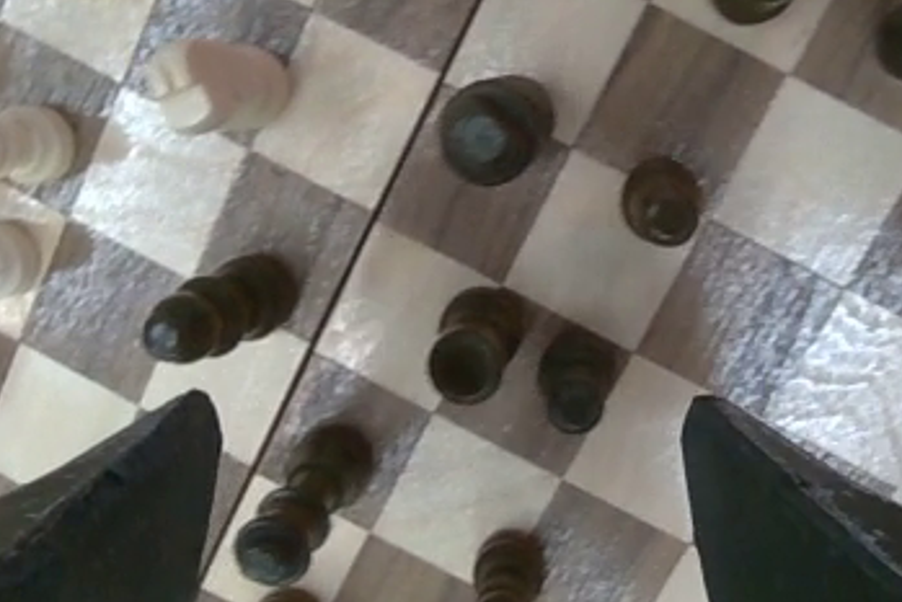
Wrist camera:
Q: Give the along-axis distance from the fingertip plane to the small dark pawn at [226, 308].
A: Around 3.4 centimeters to go.
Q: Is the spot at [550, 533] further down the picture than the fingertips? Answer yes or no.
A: Yes.
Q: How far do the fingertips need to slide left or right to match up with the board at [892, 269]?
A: It's 8.4 centimeters to the right.
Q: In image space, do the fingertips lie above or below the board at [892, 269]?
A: In the photo, the fingertips are below the board at [892, 269].
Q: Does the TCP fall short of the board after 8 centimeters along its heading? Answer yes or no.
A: no
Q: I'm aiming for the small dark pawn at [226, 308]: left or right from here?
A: From what I can see, left.
